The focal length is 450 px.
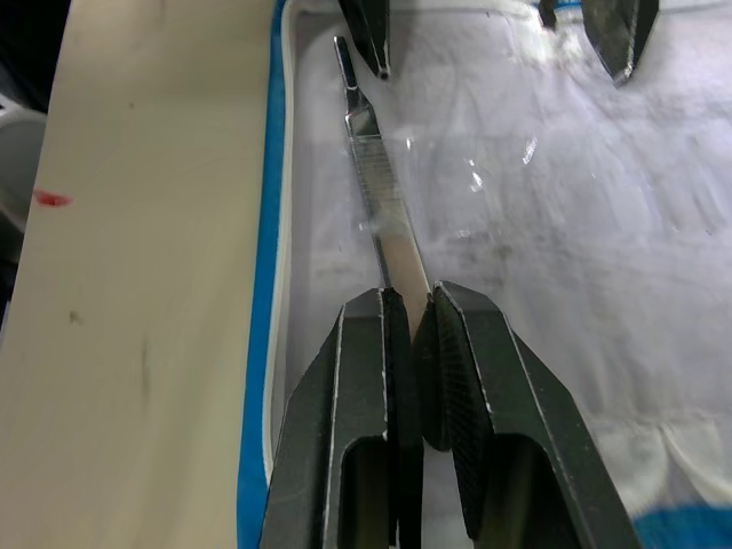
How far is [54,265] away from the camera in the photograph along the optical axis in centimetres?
10.2

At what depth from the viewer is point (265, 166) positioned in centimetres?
11.3

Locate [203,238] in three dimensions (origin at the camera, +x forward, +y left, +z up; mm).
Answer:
(105, 39, 8)

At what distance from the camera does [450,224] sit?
10.9cm

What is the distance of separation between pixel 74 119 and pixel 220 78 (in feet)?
0.133

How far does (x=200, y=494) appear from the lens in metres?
0.084

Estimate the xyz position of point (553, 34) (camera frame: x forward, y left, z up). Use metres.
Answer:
(0.136, -0.058, 0.073)

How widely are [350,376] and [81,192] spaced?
8.8 cm

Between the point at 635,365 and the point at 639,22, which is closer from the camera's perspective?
the point at 635,365

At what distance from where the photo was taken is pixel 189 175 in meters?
0.112

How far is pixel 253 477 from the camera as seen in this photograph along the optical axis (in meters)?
0.086

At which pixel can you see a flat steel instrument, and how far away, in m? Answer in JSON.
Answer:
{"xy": [382, 228], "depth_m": 0.108}

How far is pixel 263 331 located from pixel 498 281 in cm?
5.5

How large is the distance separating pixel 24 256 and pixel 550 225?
0.414ft

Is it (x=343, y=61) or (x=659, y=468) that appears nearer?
(x=659, y=468)

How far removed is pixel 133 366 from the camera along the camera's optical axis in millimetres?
94

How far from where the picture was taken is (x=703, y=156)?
0.122 meters
